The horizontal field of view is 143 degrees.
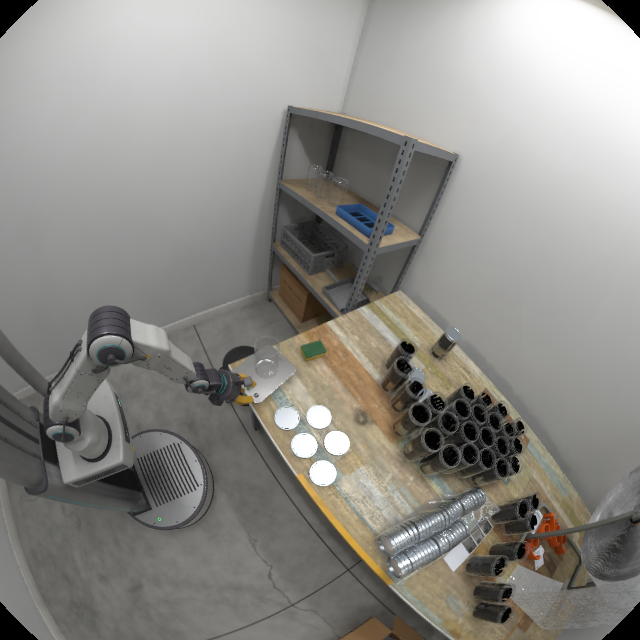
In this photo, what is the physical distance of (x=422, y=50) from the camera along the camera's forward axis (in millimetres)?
718

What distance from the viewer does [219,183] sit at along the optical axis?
128.6 centimetres

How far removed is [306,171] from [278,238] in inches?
21.97

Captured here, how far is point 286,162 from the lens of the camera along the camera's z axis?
1439 millimetres

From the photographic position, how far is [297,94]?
109.6 centimetres

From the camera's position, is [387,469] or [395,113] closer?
[387,469]

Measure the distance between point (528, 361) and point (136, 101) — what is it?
2.277 m

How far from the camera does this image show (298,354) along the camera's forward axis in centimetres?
104.8

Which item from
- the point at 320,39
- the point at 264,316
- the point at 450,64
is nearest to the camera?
the point at 450,64

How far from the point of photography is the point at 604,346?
61.3cm

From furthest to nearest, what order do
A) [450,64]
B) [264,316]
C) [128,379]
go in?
[264,316] > [128,379] > [450,64]

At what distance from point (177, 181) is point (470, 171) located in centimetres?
149.8

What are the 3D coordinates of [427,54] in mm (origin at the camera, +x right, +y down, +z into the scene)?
(548, -1353, 716)

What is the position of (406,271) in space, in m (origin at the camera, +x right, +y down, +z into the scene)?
(0.514, -0.288, 1.451)

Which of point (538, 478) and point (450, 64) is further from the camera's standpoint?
point (538, 478)

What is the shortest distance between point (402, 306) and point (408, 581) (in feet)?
4.273

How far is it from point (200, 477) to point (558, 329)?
186.1cm

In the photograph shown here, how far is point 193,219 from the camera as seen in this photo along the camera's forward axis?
1349mm

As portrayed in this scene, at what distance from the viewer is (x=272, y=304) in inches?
88.62

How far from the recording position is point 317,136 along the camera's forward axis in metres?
1.402

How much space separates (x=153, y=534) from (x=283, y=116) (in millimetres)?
2568

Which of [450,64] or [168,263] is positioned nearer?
[450,64]

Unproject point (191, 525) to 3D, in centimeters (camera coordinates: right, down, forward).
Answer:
(-73.3, 117.2, 100.3)
